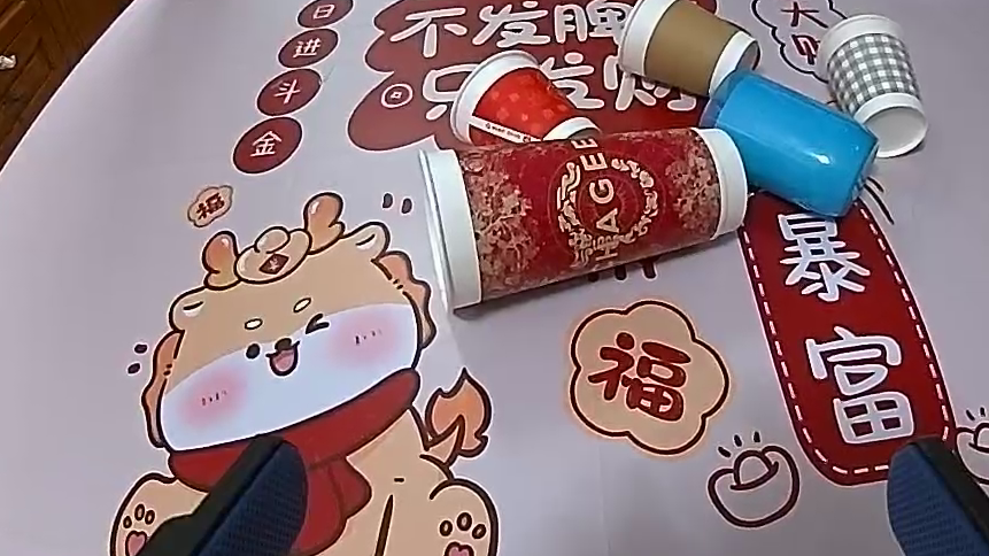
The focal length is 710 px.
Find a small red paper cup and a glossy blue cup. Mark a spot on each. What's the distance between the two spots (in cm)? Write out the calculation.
Small red paper cup: pixel (509, 100), depth ≈ 42.7 cm
Glossy blue cup: pixel (809, 153), depth ≈ 40.9 cm
Offset in the image plane ≈ 18.5 cm
Depth offset = 42.7 - 40.9 = 1.8 cm
Total distance = √(offset in the image plane² + depth offset²) = √(18.5² + 1.8²) = 18.6 cm
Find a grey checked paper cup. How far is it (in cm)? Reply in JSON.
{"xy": [866, 64], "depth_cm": 45.8}
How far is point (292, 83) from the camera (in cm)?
55.2
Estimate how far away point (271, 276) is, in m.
0.411
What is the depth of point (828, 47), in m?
0.492
